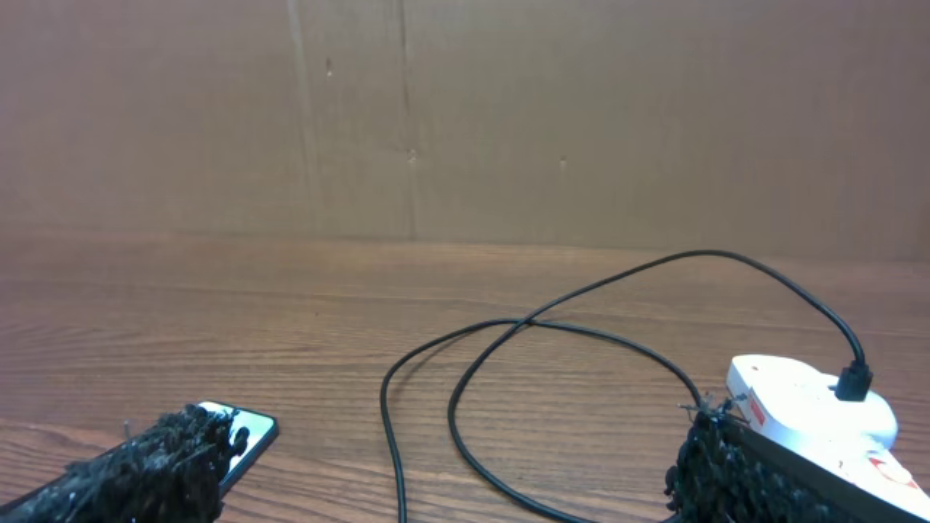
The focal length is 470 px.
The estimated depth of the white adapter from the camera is 10 inches.
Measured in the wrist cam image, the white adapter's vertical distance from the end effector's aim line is 5 inches down.
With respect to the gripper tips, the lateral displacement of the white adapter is 8 inches to the right.
